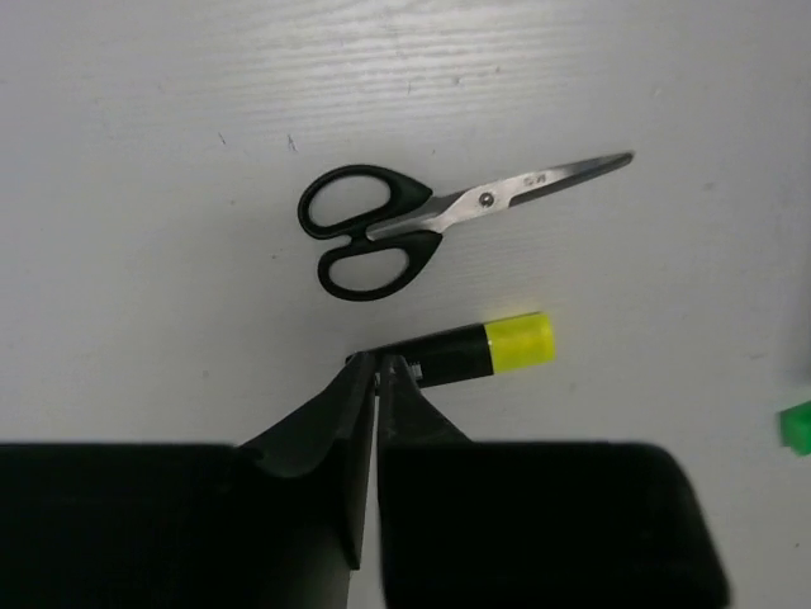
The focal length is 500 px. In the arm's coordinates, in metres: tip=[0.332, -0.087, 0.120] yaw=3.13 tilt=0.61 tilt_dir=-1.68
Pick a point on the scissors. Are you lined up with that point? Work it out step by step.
Scissors: pixel (412, 221)
Going straight down, the gripper lands at: (372, 285)
Offset right in the picture: about 0.020 m
Offset up in the picture: about 0.032 m
Picture right, in the arm's axes = (cos(yaw), sin(yaw)) = (cos(3.13), sin(3.13)) = (-1.000, 0.012)
Picture up, in the arm's axes = (-sin(yaw), cos(yaw)) = (-0.012, -1.000)
Move = offset right * picture right + offset up * picture up = 0.020 * (-1.000, 0.012) + 0.032 * (-0.012, -1.000) = (-0.020, -0.032) m
Goal = tip + move = (0.332, -0.087) + (-0.020, -0.032) = (0.312, -0.119) m
Length of the move = sqrt((-0.020)^2 + (-0.032)^2) = 0.038 m
Lined up (within 0.02 m)? 0.038 >= 0.02, so no
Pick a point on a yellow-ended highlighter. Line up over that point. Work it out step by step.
Yellow-ended highlighter: pixel (479, 349)
Going straight down, the gripper lands at: (372, 285)
Offset right in the picture: about 0.052 m
Offset up in the picture: about -0.030 m
Picture right, in the arm's axes = (cos(yaw), sin(yaw)) = (cos(3.13), sin(3.13)) = (-1.000, 0.012)
Picture up, in the arm's axes = (-sin(yaw), cos(yaw)) = (-0.012, -1.000)
Move = offset right * picture right + offset up * picture up = 0.052 * (-1.000, 0.012) + (-0.030) * (-0.012, -1.000) = (-0.052, 0.031) m
Goal = tip + move = (0.332, -0.087) + (-0.052, 0.031) = (0.280, -0.056) m
Length of the move = sqrt((-0.052)^2 + 0.031^2) = 0.061 m
Lined up already (within 0.02 m)? 0.061 >= 0.02, so no
